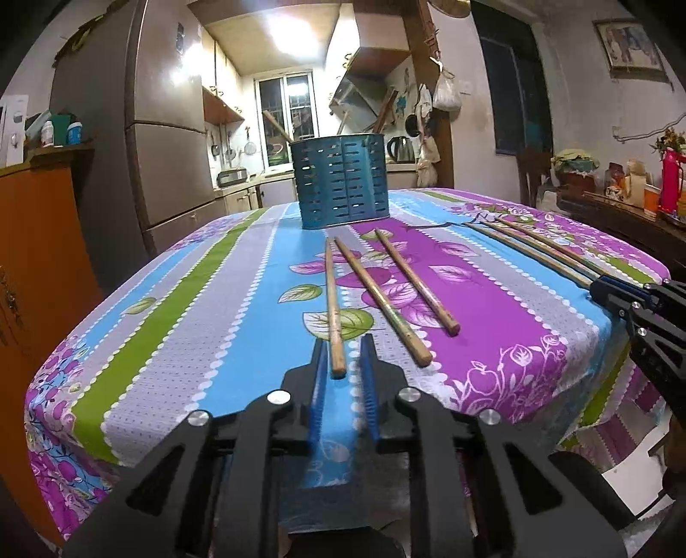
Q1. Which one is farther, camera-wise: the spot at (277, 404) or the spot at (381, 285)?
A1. the spot at (381, 285)

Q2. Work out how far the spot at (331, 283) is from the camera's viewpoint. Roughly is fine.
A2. around 0.21 metres

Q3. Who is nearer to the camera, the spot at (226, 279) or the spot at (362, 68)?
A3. the spot at (226, 279)

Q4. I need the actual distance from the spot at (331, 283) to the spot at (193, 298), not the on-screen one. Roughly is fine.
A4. around 0.13 metres

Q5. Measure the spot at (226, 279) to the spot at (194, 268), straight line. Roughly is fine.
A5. around 0.09 metres

